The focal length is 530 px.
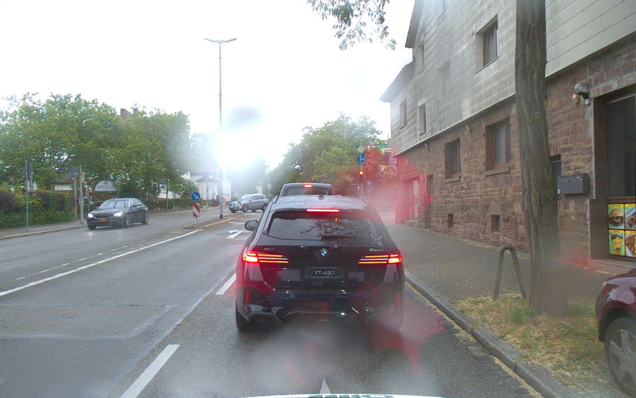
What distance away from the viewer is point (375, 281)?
5.32m

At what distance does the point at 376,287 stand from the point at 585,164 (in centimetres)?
679

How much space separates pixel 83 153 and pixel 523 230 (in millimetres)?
51146

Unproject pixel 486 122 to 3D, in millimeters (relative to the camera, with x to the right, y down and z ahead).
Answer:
(4627, -1988, 15195)

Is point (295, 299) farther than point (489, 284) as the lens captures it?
No

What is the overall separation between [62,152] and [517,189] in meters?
48.9

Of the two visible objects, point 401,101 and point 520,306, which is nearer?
point 520,306

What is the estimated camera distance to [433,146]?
20.7 m

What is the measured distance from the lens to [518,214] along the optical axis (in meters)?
13.0

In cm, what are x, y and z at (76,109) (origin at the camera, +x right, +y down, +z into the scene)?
(-2552, -848, 5532)

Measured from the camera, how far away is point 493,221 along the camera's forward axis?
14581 mm

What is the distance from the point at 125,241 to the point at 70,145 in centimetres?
3846

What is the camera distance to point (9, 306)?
293 inches

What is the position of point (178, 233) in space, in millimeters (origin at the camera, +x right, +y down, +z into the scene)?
(-5655, 1396, 20908)

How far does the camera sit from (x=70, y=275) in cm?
1024

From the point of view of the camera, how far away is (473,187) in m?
16.3

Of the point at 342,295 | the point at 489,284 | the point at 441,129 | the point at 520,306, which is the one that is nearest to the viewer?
the point at 342,295

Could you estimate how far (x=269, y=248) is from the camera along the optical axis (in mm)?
5286

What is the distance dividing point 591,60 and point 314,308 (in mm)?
7770

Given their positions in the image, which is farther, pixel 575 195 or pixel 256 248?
pixel 575 195

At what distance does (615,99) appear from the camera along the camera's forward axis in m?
9.53

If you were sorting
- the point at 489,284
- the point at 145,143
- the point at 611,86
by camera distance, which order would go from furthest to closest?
the point at 145,143
the point at 611,86
the point at 489,284

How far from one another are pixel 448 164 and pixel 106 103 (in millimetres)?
48327
